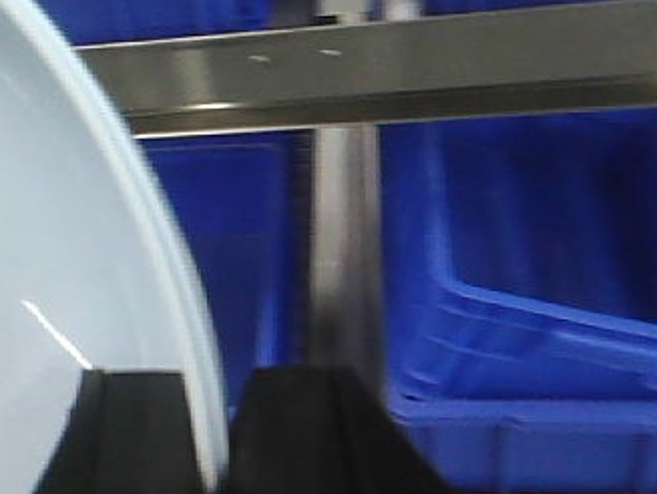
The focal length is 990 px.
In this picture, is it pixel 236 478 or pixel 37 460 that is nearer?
pixel 236 478

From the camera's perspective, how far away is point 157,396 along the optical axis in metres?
0.108

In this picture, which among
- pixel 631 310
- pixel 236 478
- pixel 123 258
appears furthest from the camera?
pixel 631 310

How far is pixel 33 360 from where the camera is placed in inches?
5.91

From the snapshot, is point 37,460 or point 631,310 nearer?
point 37,460

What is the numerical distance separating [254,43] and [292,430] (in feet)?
2.413

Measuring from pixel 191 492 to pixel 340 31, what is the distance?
732mm

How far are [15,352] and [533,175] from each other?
4.310ft

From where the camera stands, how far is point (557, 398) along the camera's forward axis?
1.070 meters

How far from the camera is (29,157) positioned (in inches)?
5.68

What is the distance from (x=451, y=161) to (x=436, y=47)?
24.35 inches

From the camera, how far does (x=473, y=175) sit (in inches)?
55.14

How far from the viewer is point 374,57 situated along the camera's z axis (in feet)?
2.652

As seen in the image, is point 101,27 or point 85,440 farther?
point 101,27

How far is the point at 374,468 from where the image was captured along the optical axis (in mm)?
95

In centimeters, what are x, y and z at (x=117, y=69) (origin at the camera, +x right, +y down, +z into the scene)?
(-18.1, -15.4, 83.8)

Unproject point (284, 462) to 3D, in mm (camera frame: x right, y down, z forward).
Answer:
(-4, 21, 98)

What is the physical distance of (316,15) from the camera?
891 millimetres

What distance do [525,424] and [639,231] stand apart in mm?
266

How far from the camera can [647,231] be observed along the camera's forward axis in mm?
1169

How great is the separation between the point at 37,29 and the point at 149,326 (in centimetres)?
4.3

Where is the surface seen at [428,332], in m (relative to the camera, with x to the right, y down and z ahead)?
(0.103, 0.088, 1.066)

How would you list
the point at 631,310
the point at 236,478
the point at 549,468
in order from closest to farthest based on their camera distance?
the point at 236,478
the point at 631,310
the point at 549,468
